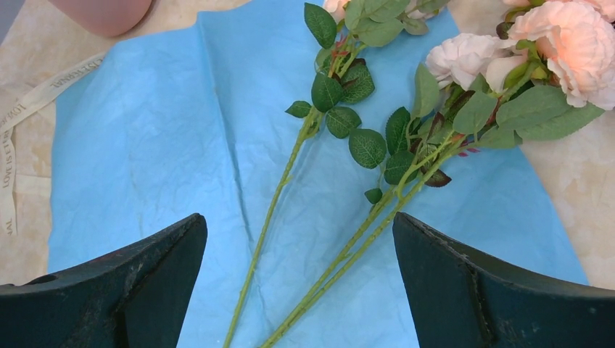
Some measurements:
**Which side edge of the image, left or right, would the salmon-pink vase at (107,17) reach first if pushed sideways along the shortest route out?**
left

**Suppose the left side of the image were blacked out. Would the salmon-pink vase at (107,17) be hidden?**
yes

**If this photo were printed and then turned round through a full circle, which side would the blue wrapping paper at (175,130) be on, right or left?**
left

